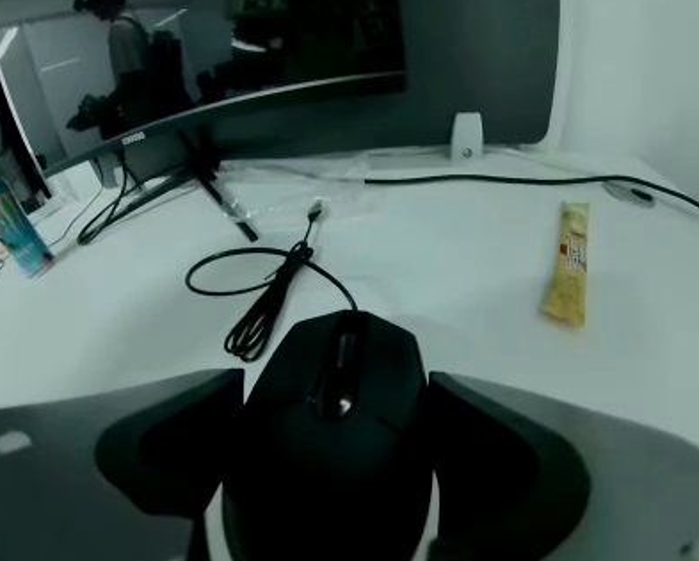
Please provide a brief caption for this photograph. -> A robotic gripper is positioned at a computer mouse on a desk with a monitor behind it.
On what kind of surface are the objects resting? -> The objects are resting on a smooth, white desktop.
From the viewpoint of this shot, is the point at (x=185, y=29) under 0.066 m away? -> No
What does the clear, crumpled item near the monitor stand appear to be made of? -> It appears to be made of thin, transparent plastic.
